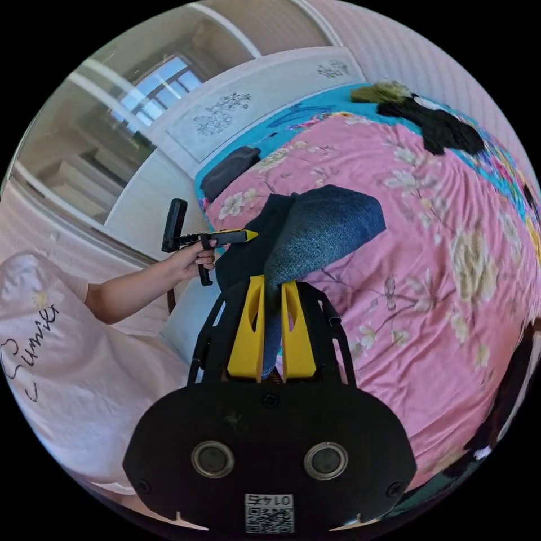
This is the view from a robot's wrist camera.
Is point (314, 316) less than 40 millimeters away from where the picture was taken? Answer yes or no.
no
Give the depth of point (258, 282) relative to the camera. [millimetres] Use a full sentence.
Along the camera's viewing axis, point (258, 282) is 109 millimeters out.
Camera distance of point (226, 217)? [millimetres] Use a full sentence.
The range from the camera to point (226, 217) is 523 millimeters.
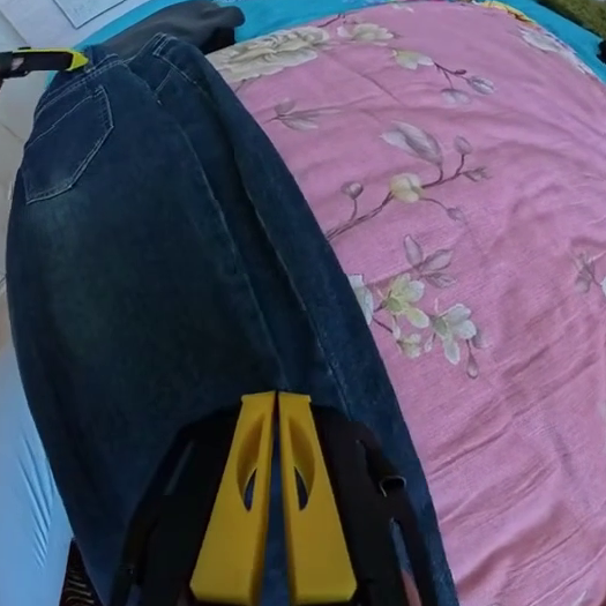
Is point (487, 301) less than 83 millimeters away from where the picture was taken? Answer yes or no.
no
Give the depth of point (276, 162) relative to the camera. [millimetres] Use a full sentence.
Along the camera's viewing axis, point (276, 162) is 231 millimeters out.
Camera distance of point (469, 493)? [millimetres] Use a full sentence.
The range from the camera to point (469, 493) is 159 millimeters.
